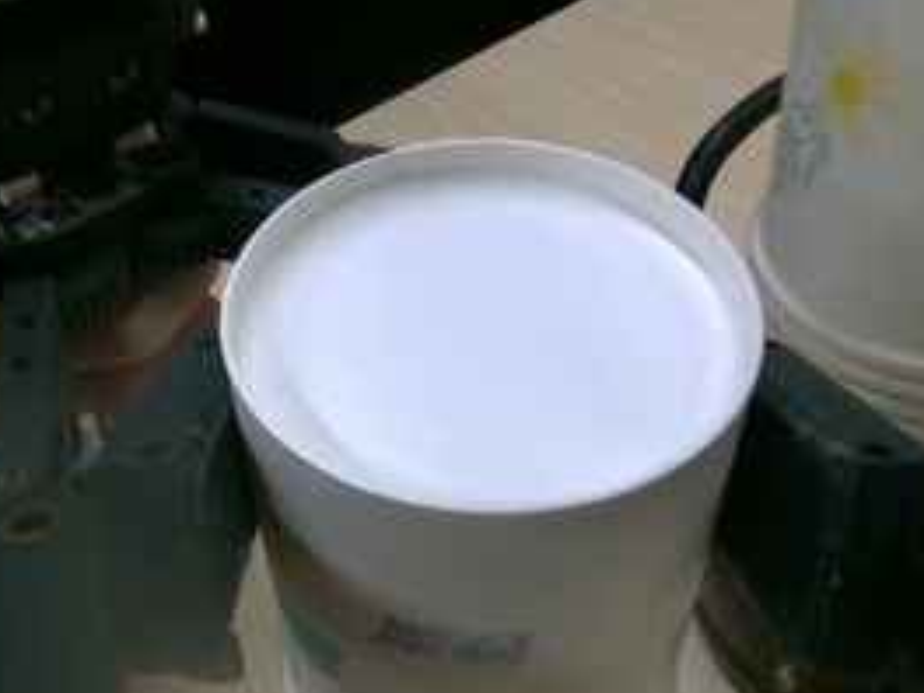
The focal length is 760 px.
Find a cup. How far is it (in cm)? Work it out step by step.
Pixel: (495, 334)
Edges: (246, 444), (733, 444)
Size in the image = 733 - 246 = 487 px
Actual size ≈ 4.5 cm
Depth = focal length * actual size / size in the image = 760 * 4.5 / 487 = 7.0 cm
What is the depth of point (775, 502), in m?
0.08
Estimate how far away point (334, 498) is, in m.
0.07
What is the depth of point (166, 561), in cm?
7.0
